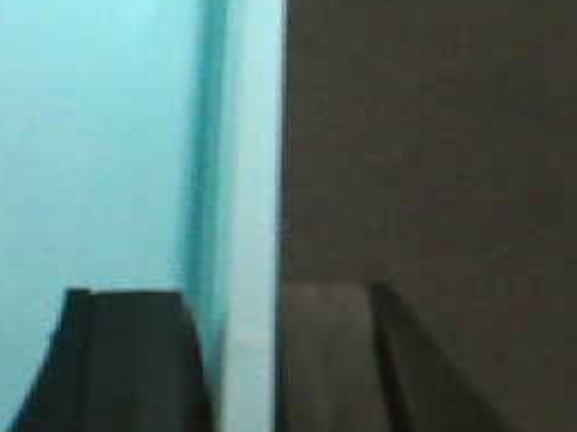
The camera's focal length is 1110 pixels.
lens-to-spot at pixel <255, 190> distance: 11.5 centimetres
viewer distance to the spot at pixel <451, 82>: 60.4 centimetres
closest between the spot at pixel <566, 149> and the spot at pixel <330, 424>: the spot at pixel <330, 424>
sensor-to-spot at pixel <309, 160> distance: 57.0 centimetres
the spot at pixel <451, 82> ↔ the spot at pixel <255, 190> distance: 50.2 centimetres
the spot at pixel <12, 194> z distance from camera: 21.6 centimetres
